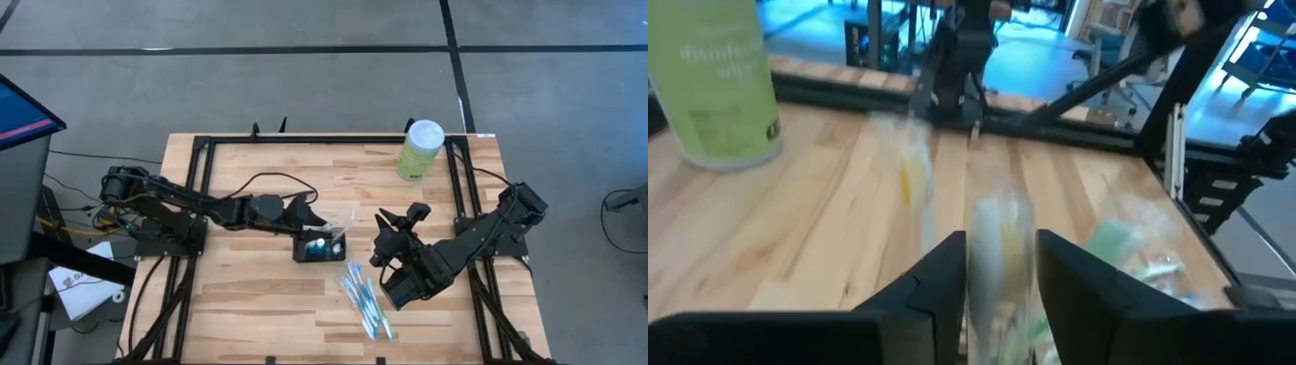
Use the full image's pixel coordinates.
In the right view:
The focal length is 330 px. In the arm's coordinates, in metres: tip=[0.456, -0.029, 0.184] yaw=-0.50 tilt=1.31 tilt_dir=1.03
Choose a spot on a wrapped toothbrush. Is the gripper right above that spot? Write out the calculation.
Wrapped toothbrush: at (1002, 228)
Where the gripper would land: (1004, 242)
Error right in the picture ~ -0.004 m
Error up in the picture ~ -0.006 m (measured parallel to the ground, though from here the point appears above the landing spot)
Picture right, in the arm's axes = (cos(yaw), sin(yaw)) = (cos(-0.50), sin(-0.50)) = (0.878, -0.479)
Picture up, in the arm's axes = (-sin(yaw), cos(yaw)) = (0.479, 0.878)
Move = error right * picture right + error up * picture up = -0.004 * (0.878, -0.479) + (-0.006) * (0.479, 0.878) = (-0.006, -0.003) m
New position = tip + move = (0.456, -0.029) + (-0.006, -0.003) = (0.450, -0.032) m
Length of the move = sqrt((-0.006)**2 + (-0.003)**2) = 0.007 m
Lined up (within 0.02 m)? 0.007 < 0.02, so yes
